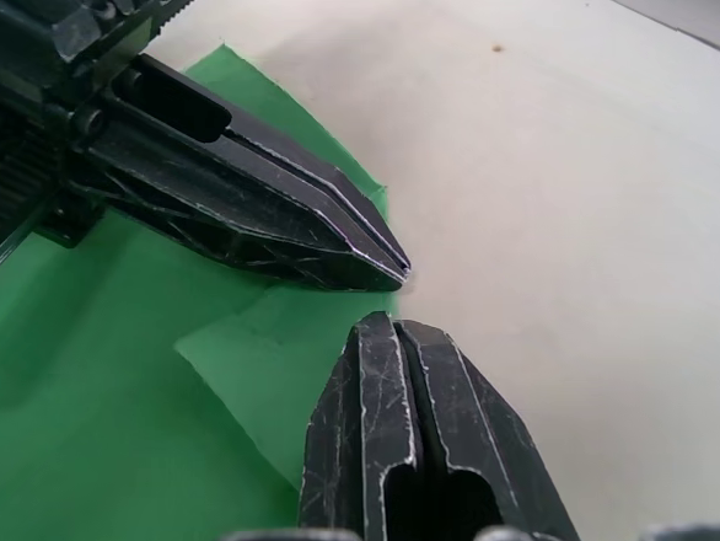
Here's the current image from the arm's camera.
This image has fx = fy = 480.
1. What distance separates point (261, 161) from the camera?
Depth: 10.1 cm.
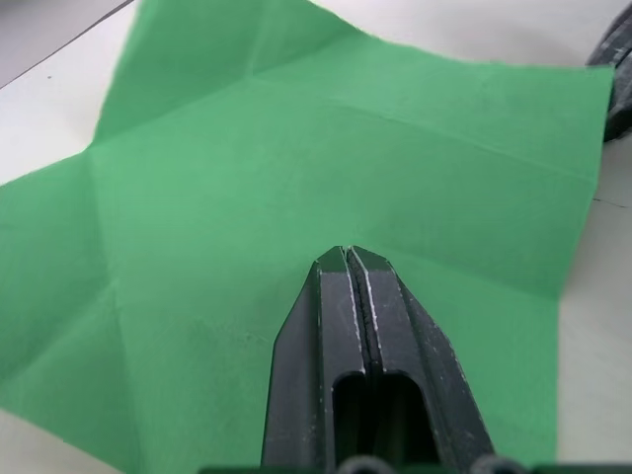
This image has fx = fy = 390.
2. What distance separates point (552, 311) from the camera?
Depth: 10.2 cm.
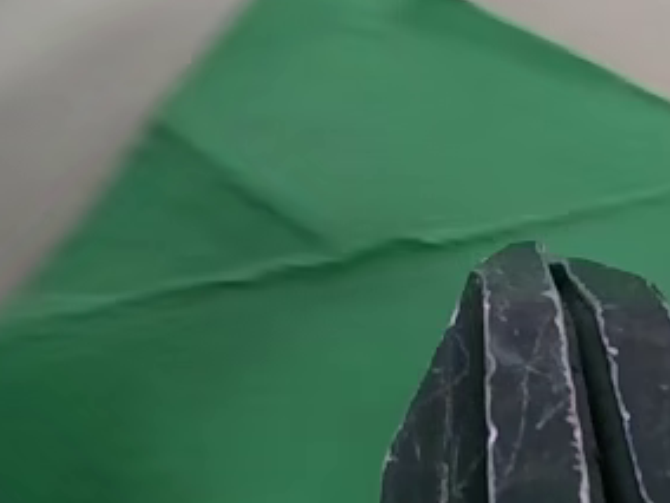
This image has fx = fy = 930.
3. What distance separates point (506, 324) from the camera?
Depth: 7.3 cm.
